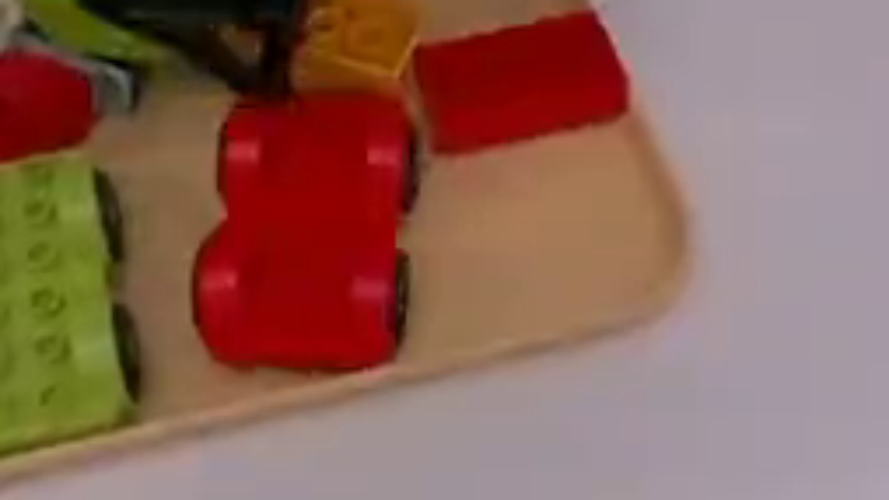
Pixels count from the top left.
From this photo, how wide is the red car seen at 309,281? In mm, please. Reply in plain English. Answer: Approximately 54 mm.
What distance separates the wooden tray from the camera? In mm, please. Reply in plain English. Answer: 433 mm or so.
What distance is the green car seen at 22,312 from the camera at? In mm, please. Reply in plain English. Answer: Roughly 399 mm from the viewpoint.
